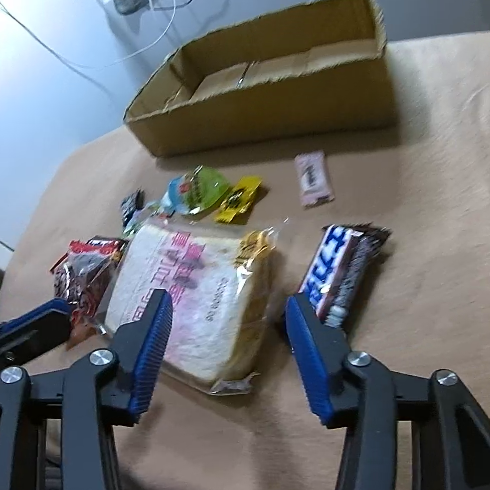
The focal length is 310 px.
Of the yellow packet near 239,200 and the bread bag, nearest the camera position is the bread bag.
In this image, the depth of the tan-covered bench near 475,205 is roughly fifteen centimetres.
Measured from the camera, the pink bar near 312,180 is twenty-two centimetres away.
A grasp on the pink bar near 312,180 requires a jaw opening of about two centimetres.
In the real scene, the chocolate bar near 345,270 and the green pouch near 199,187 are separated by fourteen centimetres, point to point.
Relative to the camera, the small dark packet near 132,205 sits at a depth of thirty centimetres.
